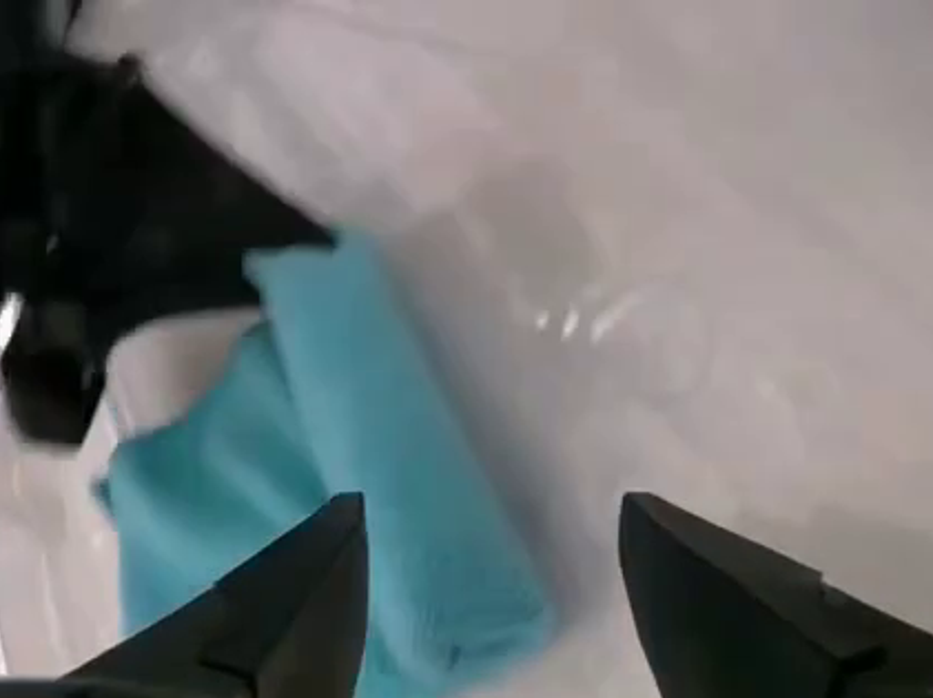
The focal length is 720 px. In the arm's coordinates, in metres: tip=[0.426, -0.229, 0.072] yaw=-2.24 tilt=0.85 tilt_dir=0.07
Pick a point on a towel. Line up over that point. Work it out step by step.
Towel: at (320, 422)
Where the gripper would land: (690, 548)
Offset right in the image ≈ -0.101 m
Offset up in the image ≈ 0.040 m
Image right, in the arm's axes = (cos(yaw), sin(yaw)) = (cos(-2.24), sin(-2.24)) = (-0.620, -0.784)
Image up, in the arm's axes = (-sin(yaw), cos(yaw)) = (0.784, -0.620)
Move = offset right * image right + offset up * image up = -0.101 * (-0.620, -0.784) + 0.040 * (0.784, -0.620) = (0.094, 0.054) m
Target = tip + move = (0.426, -0.229) + (0.094, 0.054) = (0.520, -0.175) m
Distance to move = sqrt(0.094^2 + 0.054^2) = 0.108 m
Lined up before moving (within 0.02 m)? 0.108 >= 0.02, so no
